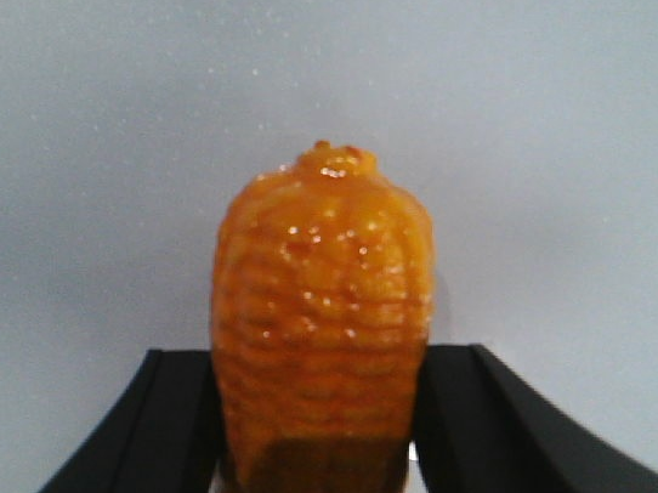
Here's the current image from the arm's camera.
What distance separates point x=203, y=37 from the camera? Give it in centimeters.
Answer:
roughly 14.8 cm
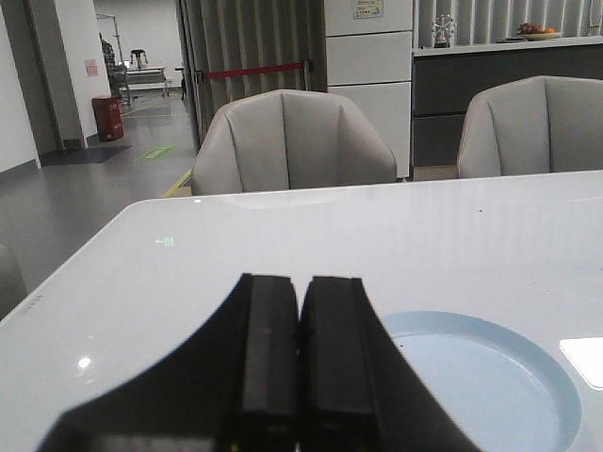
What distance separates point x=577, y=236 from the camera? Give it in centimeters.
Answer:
roughly 62.0 cm
